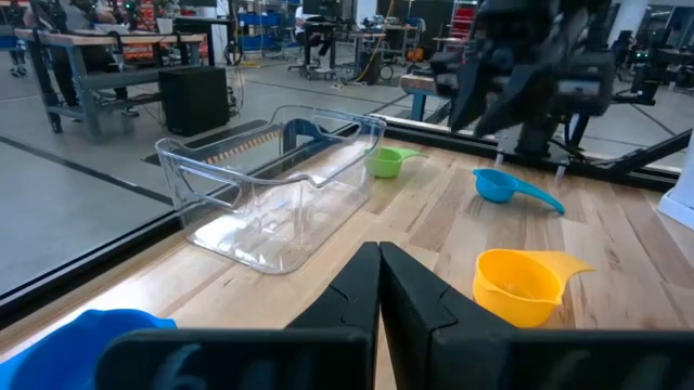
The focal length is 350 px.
1. What's the camera's distance to the basket near (271,200)?
12.8 inches
2. Can you confirm the jaws are lined up with the basket near (271,200) to within 2 inches? (yes/no)
no
